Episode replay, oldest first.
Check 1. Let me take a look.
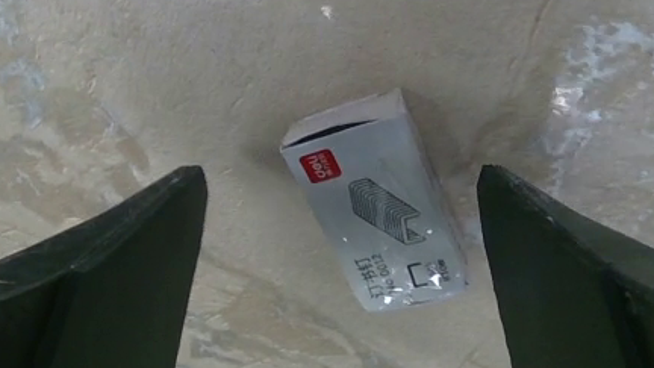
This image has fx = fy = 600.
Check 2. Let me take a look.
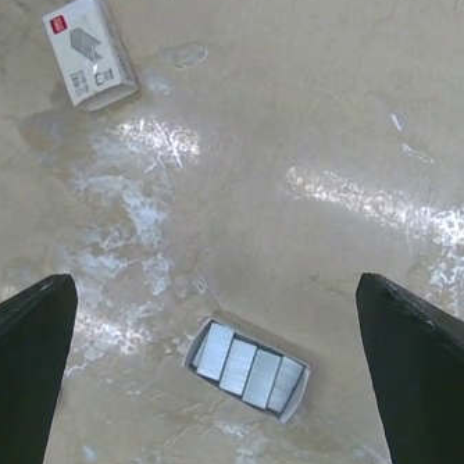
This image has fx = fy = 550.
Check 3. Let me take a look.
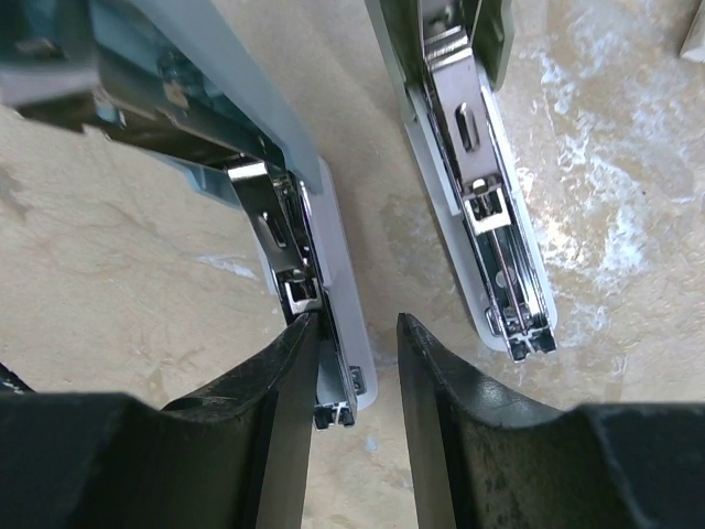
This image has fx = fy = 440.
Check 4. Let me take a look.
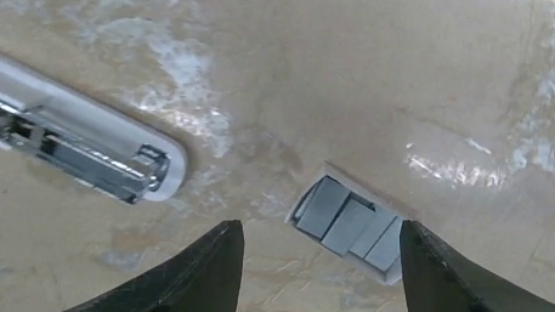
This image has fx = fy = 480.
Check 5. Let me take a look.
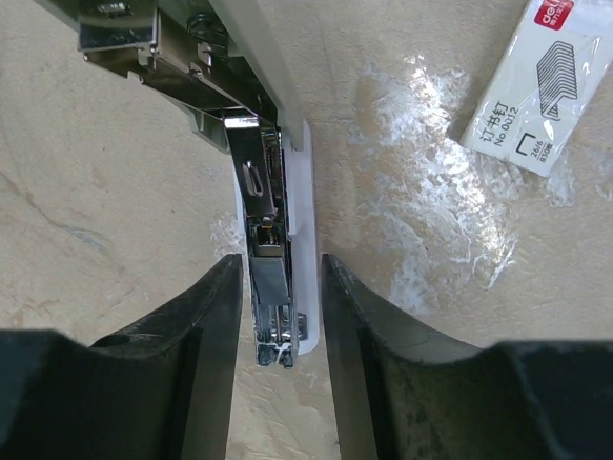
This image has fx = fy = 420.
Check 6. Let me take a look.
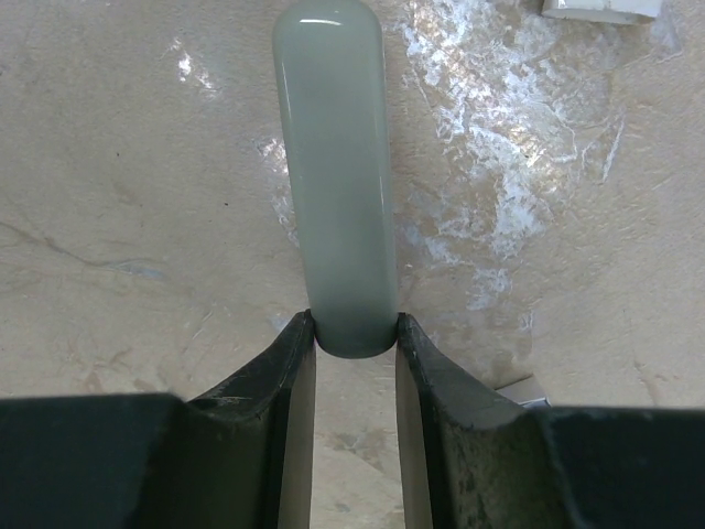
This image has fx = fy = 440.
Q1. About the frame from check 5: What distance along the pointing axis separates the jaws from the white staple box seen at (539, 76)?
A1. 3.4 centimetres

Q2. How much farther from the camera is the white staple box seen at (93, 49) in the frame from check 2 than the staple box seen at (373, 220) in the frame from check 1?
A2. 13.5 centimetres

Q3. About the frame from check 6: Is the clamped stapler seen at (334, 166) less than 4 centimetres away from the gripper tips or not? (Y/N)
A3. N

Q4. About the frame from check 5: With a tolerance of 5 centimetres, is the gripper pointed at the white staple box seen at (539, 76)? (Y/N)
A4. N

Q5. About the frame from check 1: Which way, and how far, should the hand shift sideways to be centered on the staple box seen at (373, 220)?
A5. Right by 0.8 centimetres

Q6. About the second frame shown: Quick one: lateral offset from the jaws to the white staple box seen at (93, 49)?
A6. Left by 6.5 centimetres

